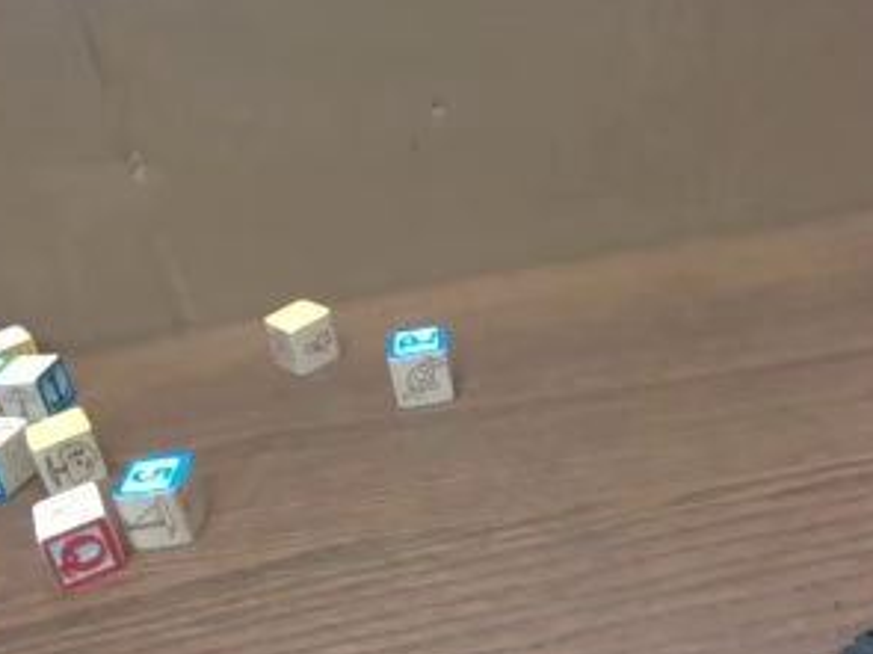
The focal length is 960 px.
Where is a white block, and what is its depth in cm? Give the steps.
Position in the image: (421, 344)
Endpoints: (414, 329), (424, 403)
Span in pixels = √((424 − 414)² + (403 − 329)²) = 75 px
Actual span ≈ 3.8 cm
Distance = focal length × actual span ÷ span in pixels = 960 × 3.8 ÷ 75 = 48.6 cm
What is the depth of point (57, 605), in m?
0.411
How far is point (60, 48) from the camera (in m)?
0.569
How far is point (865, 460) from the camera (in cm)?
38.2
